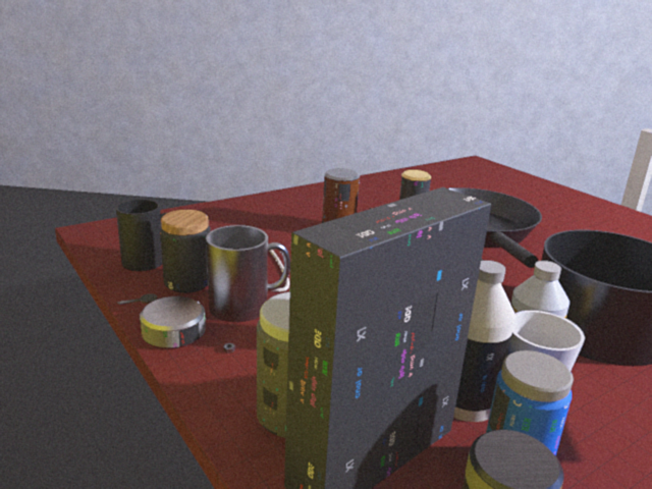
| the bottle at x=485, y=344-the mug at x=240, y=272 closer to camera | The bottle |
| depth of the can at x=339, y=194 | 108.7 cm |
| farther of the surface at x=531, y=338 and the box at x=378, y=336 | The surface at x=531, y=338 |
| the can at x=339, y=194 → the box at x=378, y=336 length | 61.3 cm |
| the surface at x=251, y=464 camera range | 60.4 cm |
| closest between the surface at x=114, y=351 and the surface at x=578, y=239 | The surface at x=578, y=239 |
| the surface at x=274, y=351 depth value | 59.2 cm |
